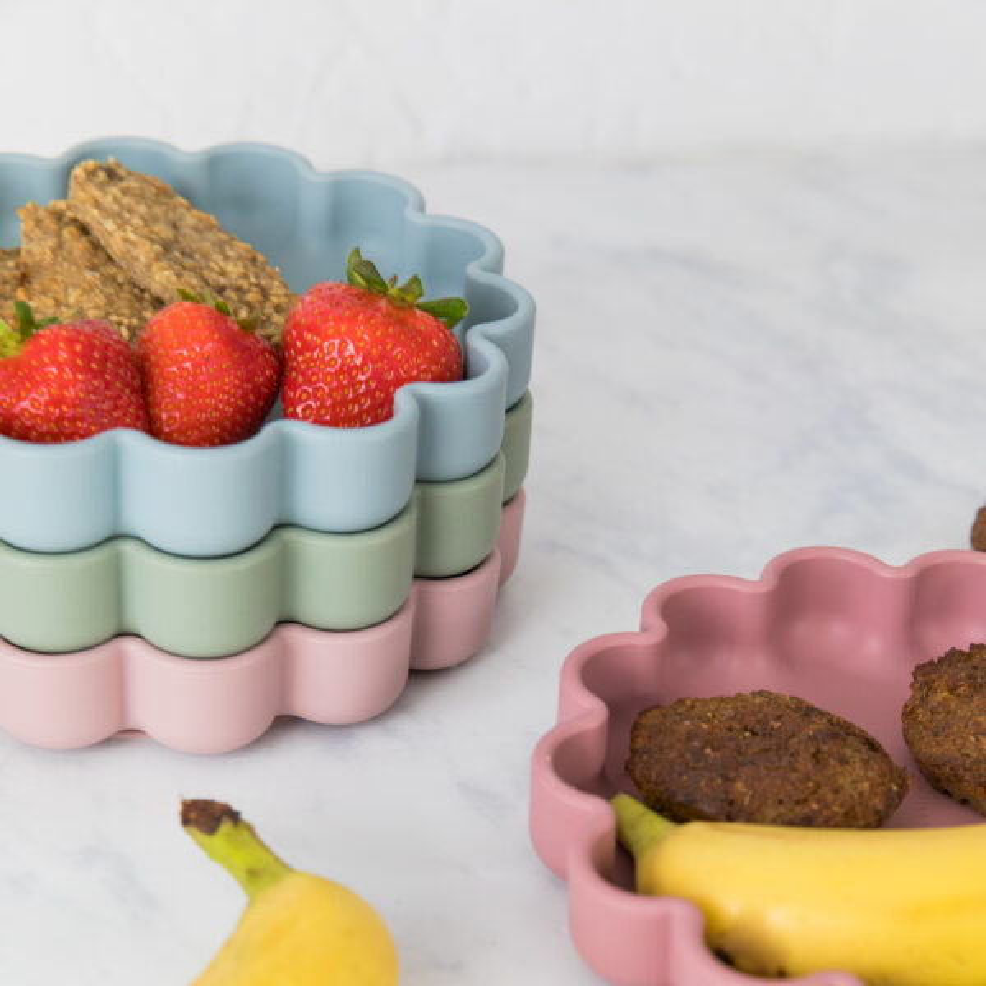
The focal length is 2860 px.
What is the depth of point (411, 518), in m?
0.645
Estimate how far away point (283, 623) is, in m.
0.650
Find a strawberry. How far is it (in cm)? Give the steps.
Location: (365, 345)
Edges: (285, 383), (464, 301)
Size in pixels = √((464 - 285)² + (383 - 301)²) = 197 px
Physical size ≈ 4.4 cm
Distance from the camera = focal length × physical size / size in pixels = 2860 × 4.4 / 197 = 63.9 cm
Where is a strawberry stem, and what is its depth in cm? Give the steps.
Location: (403, 291)
Edges: (345, 265), (464, 317)
Size in pixels = √((464 - 345)² + (317 - 265)²) = 130 px
Physical size ≈ 3.0 cm
Distance from the camera = focal length × physical size / size in pixels = 2860 × 3.0 / 130 = 66.0 cm
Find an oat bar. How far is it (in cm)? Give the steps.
Location: (175, 244)
Edges: (71, 178), (286, 314)
Size in pixels = √((286 - 71)² + (314 - 178)²) = 254 px
Physical size ≈ 6.2 cm
Distance from the camera = focal length × physical size / size in pixels = 2860 × 6.2 / 254 = 69.8 cm
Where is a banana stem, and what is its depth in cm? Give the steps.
Location: (232, 845)
Edges: (183, 802), (275, 883)
Size in pixels = √((275 - 183)² + (883 - 802)²) = 123 px
Physical size ≈ 2.5 cm
Distance from the camera = focal length × physical size / size in pixels = 2860 × 2.5 / 123 = 58.1 cm
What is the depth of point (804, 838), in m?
0.583
